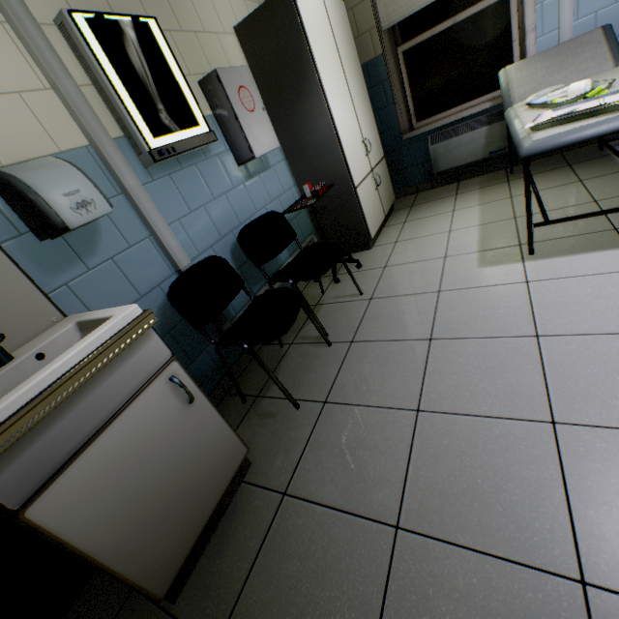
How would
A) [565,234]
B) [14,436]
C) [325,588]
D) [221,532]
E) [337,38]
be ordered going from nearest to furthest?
[14,436], [325,588], [221,532], [565,234], [337,38]

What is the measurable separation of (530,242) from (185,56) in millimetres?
2629

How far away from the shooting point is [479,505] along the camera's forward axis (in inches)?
41.4

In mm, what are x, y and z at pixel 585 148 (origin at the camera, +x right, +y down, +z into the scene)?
(2842, -1657, 3186)

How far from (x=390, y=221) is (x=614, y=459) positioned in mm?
3060

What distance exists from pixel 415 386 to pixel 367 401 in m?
0.26

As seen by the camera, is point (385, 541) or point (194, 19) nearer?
point (385, 541)

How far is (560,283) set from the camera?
1.75 metres

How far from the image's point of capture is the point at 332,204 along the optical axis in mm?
3059

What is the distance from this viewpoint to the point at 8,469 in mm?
792

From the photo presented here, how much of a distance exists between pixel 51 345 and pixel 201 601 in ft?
3.62

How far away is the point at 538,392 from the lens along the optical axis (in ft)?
4.24

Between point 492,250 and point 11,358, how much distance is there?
109 inches

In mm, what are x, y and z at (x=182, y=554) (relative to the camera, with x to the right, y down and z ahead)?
(-483, 931, 1176)

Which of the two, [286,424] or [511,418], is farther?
[286,424]

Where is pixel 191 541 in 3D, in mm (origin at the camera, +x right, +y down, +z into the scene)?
(-461, 909, 1214)

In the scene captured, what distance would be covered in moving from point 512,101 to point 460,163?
92cm

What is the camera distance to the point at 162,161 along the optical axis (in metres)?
1.82

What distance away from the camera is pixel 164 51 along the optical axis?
1.86 m

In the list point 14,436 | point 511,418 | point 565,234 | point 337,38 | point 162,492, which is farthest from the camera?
point 337,38

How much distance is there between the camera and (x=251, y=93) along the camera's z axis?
2.36m

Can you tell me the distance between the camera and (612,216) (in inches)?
81.7

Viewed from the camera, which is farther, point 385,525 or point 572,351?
point 572,351
